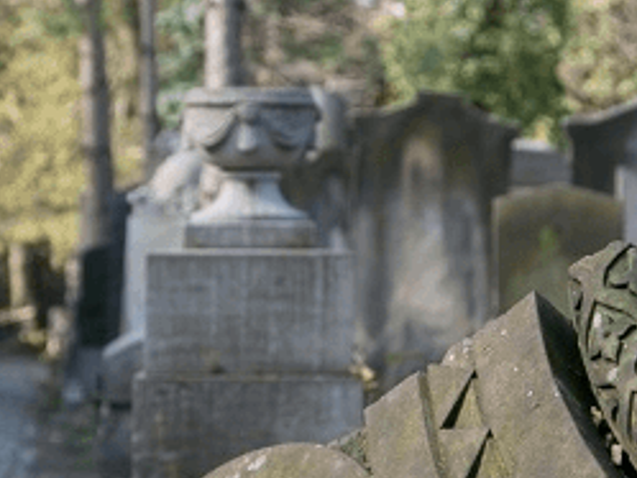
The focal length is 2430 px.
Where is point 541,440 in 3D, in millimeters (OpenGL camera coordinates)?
(358, -325, -3918)

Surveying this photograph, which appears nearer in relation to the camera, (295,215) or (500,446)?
(500,446)

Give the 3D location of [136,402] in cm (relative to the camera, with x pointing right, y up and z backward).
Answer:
(-70, -63, -933)

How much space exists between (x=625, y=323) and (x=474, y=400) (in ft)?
0.98

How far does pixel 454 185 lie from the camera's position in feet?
41.9

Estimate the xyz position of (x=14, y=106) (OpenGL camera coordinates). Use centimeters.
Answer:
(-491, 214, -3915)

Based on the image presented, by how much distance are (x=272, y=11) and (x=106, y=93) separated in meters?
3.00

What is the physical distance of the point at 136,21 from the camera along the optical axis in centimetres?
3224

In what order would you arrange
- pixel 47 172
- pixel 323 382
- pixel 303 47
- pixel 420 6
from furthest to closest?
pixel 47 172 → pixel 303 47 → pixel 420 6 → pixel 323 382

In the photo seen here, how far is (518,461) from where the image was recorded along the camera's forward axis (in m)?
3.94

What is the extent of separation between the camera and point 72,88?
38756mm

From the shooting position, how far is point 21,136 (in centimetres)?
3909

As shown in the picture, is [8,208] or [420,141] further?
[8,208]

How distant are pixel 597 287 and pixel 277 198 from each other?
580cm

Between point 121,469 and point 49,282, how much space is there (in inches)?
1363

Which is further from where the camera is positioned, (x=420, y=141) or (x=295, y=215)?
(x=420, y=141)

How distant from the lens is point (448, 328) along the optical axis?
12.6 meters

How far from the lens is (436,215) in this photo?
12.8 m

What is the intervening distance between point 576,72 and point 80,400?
9.67m

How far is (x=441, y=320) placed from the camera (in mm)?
12573

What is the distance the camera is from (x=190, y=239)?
9.80 meters

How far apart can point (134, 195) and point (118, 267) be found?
11.9ft

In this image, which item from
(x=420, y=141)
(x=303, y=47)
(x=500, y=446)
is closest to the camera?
(x=500, y=446)
